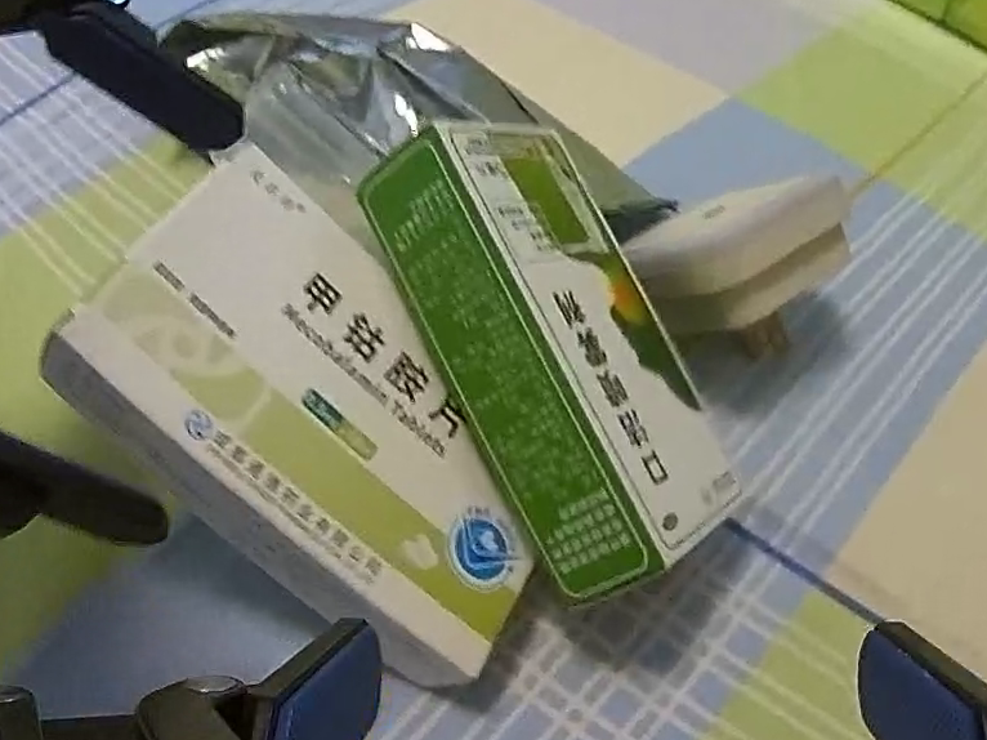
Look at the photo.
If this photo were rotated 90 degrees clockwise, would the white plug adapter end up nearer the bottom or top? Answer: bottom
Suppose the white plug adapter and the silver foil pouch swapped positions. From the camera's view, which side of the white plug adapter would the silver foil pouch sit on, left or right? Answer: right
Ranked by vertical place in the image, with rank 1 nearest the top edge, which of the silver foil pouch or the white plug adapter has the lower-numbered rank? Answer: the silver foil pouch
